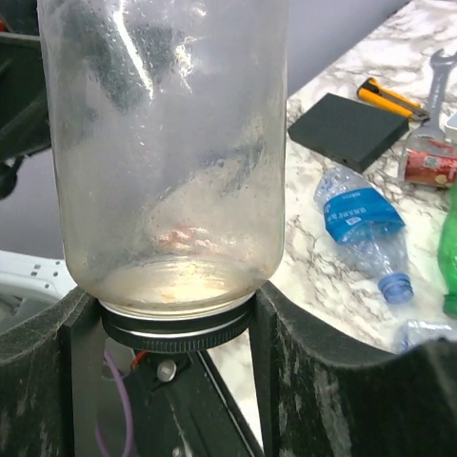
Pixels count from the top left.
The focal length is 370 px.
Could you tell me whether the blue label at (359, 207) would fit into a gap 6.8 centimetres wide?

No.

